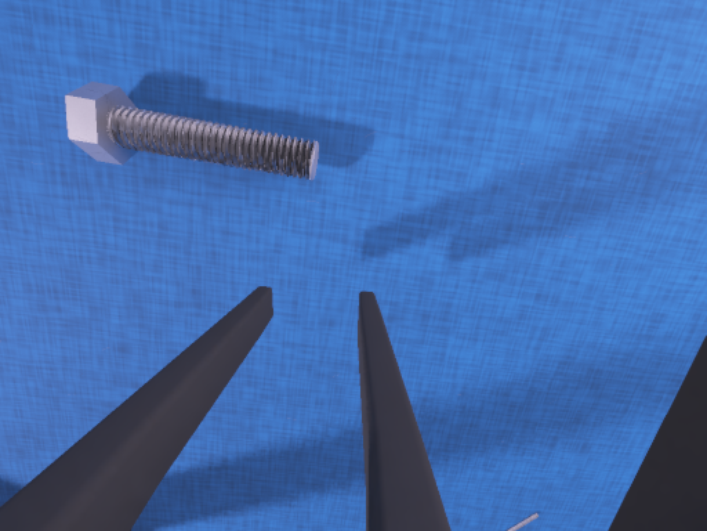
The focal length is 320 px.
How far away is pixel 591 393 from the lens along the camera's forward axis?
0.219m

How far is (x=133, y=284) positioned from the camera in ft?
0.643

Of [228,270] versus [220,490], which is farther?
[220,490]

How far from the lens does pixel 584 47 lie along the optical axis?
0.525 ft

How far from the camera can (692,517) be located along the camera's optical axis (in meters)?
1.351

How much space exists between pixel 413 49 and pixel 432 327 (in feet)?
0.512

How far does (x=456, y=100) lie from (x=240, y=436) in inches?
10.10

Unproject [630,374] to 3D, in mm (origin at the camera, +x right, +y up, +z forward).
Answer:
(186, -73, 215)

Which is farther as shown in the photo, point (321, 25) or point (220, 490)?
point (220, 490)

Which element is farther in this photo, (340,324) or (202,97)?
(340,324)

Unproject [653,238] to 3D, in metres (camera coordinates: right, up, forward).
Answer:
(0.177, 0.016, 0.188)

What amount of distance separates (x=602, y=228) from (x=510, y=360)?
9.7 cm

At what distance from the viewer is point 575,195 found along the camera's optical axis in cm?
18.1

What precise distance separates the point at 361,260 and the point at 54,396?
0.760 feet

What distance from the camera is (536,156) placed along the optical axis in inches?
6.89

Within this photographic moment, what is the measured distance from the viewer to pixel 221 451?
23.3 centimetres

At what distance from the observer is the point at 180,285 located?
19.6cm

